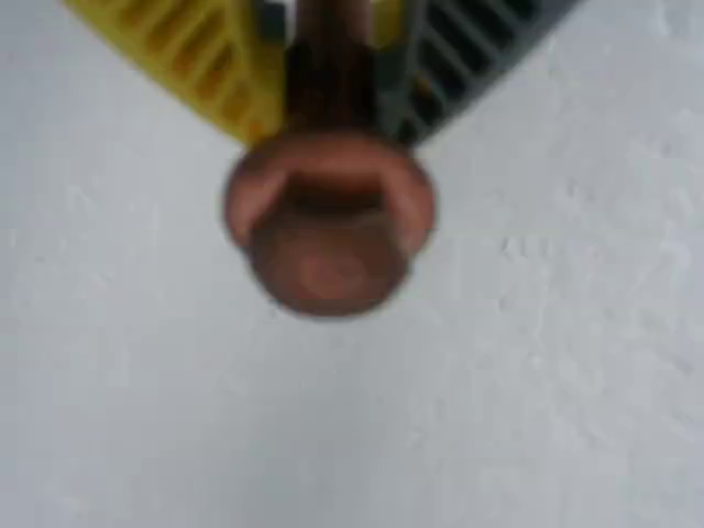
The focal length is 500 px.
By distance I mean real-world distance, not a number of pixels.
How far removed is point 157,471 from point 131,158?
159 mm

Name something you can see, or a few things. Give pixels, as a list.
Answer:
- bolt [328,226]

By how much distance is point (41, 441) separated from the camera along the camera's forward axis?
0.23 meters

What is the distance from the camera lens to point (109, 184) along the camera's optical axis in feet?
0.86

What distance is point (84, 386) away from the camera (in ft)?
0.79

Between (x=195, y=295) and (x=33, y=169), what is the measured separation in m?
0.10

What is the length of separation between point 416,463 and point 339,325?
0.08m

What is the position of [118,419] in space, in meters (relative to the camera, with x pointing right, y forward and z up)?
(-0.106, 0.241, -0.078)

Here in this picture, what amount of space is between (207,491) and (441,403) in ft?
0.42

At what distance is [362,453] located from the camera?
0.26m

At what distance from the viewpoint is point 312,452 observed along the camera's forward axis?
0.26m

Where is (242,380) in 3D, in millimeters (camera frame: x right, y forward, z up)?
(-50, 256, -62)

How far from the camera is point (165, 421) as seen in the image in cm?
24.4

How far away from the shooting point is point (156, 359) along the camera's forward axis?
24.9cm

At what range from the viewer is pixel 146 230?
0.26 m
